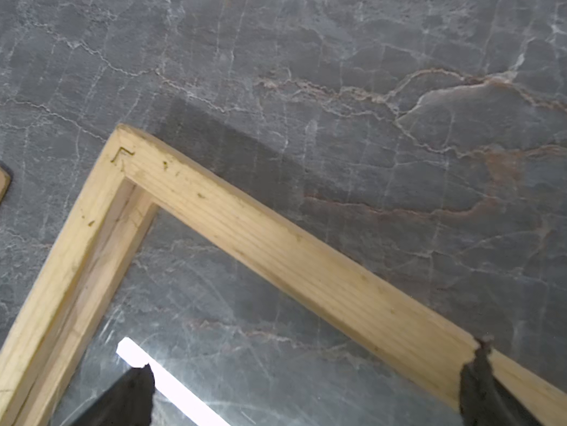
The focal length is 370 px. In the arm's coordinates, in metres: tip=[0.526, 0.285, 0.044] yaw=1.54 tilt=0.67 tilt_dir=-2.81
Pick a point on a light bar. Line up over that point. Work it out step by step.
Light bar: at (202, 415)
Where the gripper would land: (323, 351)
Gap right in the picture ≈ -0.045 m
Gap up in the picture ≈ -0.023 m
Picture right, in the arm's axes = (cos(yaw), sin(yaw)) = (cos(1.54), sin(1.54)) = (0.031, 1.000)
Picture up, in the arm's axes = (-sin(yaw), cos(yaw)) = (-1.000, 0.031)
Move = gap right * picture right + gap up * picture up = -0.045 * (0.031, 1.000) + (-0.023) * (-1.000, 0.031) = (0.022, -0.046) m
Goal = tip + move = (0.526, 0.285) + (0.022, -0.046) = (0.548, 0.239) m
Length of the move = sqrt(0.022^2 + (-0.046)^2) = 0.051 m
Already lined up (within 0.02 m)? 0.051 >= 0.02, so no
